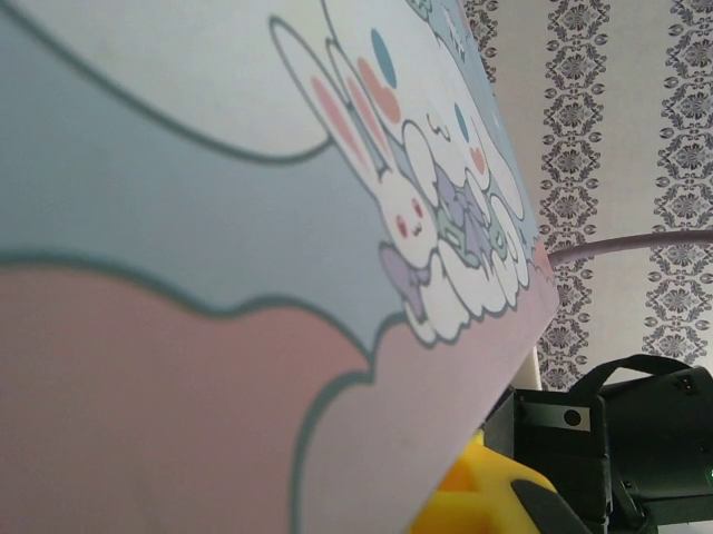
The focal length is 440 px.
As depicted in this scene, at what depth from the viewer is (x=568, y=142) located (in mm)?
571

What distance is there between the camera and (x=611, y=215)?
1.856 feet

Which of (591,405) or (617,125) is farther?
(617,125)

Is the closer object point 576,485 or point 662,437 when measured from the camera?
point 576,485

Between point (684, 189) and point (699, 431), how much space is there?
462 mm

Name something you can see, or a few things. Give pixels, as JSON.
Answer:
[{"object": "tin", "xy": [223, 279]}]

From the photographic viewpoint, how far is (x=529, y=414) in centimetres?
16.9

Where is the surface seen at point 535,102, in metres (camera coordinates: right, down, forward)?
(0.248, -0.223, 0.579)

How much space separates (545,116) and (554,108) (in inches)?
0.55

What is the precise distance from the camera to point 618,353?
584mm

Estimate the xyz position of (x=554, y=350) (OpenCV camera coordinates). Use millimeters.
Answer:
(287, 112, 609)

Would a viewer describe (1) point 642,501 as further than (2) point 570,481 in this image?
Yes

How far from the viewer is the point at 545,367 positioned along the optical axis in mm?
615

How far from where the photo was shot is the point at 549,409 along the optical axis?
0.17 m

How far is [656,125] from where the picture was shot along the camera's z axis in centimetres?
53.7

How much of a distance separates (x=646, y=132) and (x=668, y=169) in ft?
0.17

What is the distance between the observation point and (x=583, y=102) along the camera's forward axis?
0.56m

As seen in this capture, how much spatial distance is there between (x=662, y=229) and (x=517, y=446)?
520 millimetres
